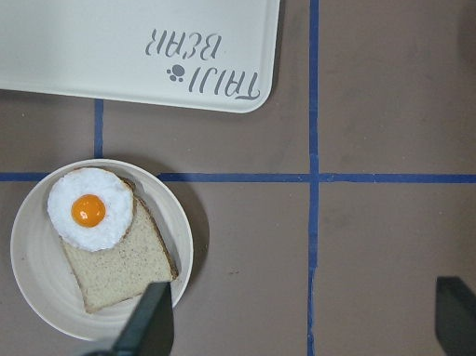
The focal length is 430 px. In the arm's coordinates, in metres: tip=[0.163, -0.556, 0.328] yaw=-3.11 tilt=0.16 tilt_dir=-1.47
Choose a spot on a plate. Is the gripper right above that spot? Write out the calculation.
Plate: at (47, 282)
Where the gripper would land: (284, 198)
Offset right in the image ~ -0.268 m
Offset up in the image ~ -0.088 m
Image right, in the arm's axes = (cos(yaw), sin(yaw)) = (cos(-3.11), sin(-3.11)) = (-1.000, -0.032)
Image up, in the arm's axes = (-sin(yaw), cos(yaw)) = (0.032, -1.000)
Move = offset right * image right + offset up * image up = -0.268 * (-1.000, -0.032) + (-0.088) * (0.032, -1.000) = (0.265, 0.097) m
Goal = tip + move = (0.163, -0.556) + (0.265, 0.097) = (0.428, -0.459) m
Distance to move = sqrt(0.265**2 + 0.097**2) = 0.282 m
Lined up (within 0.02 m)? 0.282 >= 0.02, so no
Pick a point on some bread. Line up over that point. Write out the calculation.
Bread: at (115, 274)
Where the gripper would land: (284, 198)
Offset right in the image ~ -0.188 m
Offset up in the image ~ -0.078 m
Image right, in the arm's axes = (cos(yaw), sin(yaw)) = (cos(-3.11), sin(-3.11)) = (-1.000, -0.032)
Image up, in the arm's axes = (-sin(yaw), cos(yaw)) = (0.032, -1.000)
Move = offset right * image right + offset up * image up = -0.188 * (-1.000, -0.032) + (-0.078) * (0.032, -1.000) = (0.186, 0.084) m
Goal = tip + move = (0.163, -0.556) + (0.186, 0.084) = (0.349, -0.472) m
Distance to move = sqrt(0.186**2 + 0.084**2) = 0.204 m
Lined up before the move (within 0.02 m)? 0.204 >= 0.02, so no
